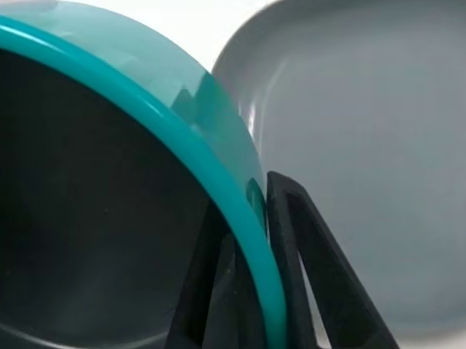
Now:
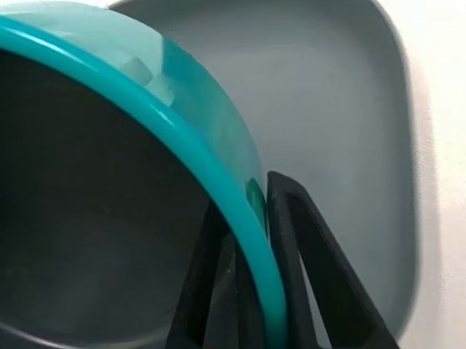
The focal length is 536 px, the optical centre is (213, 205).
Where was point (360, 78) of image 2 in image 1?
out of view
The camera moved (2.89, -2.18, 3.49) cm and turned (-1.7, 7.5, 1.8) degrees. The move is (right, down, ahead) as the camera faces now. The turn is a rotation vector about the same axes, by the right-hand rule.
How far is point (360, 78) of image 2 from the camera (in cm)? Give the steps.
Same point in image 1: out of view, so can't triangulate
Depth ~ 17.4 cm
